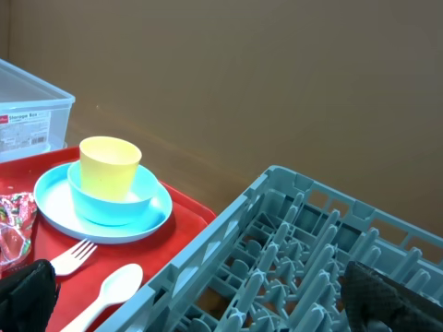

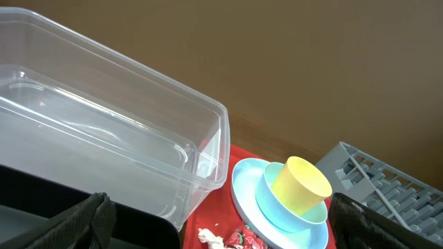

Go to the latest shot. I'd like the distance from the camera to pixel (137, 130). About 37.0 cm from the camera.
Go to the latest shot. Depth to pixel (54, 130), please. That's 17.6 cm.
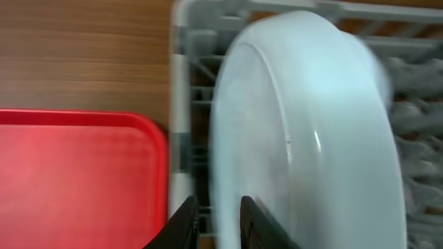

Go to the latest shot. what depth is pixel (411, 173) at Somewhere near 26.8 cm.
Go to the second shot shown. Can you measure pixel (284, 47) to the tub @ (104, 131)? About 43.8 cm apart.
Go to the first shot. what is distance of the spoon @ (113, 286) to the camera 28.9 cm.
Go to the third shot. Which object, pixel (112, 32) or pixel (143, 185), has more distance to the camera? The farther one is pixel (112, 32).
